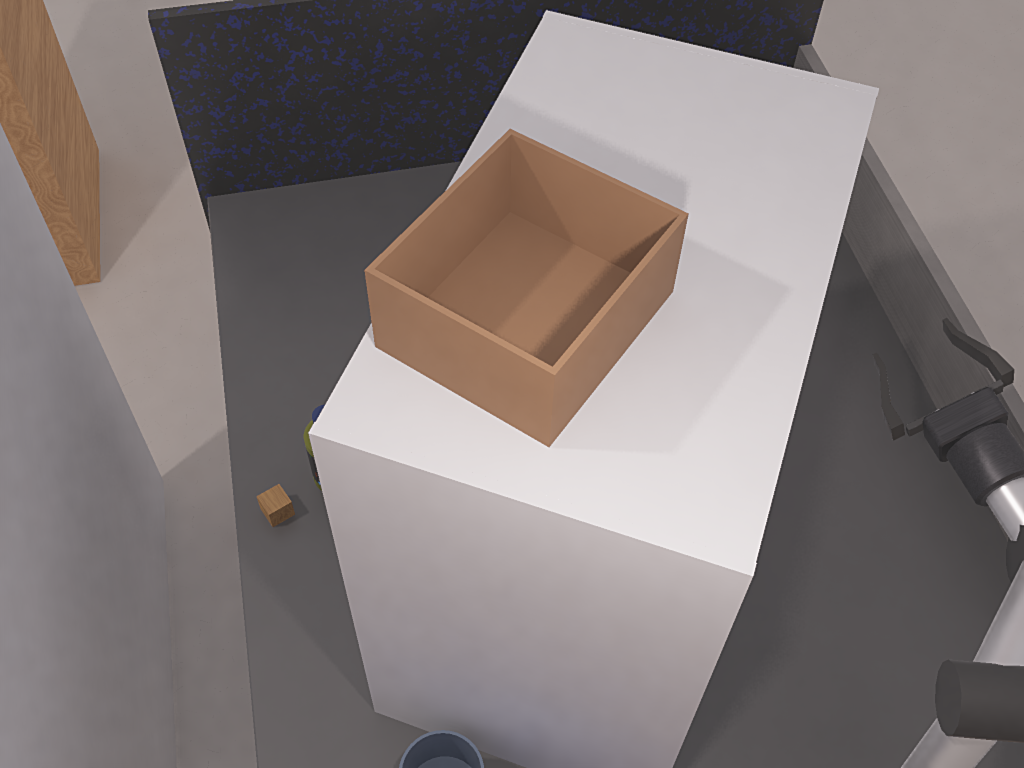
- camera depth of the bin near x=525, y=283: 862 mm
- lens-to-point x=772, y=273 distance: 876 mm
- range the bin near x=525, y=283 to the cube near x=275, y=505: 605 mm
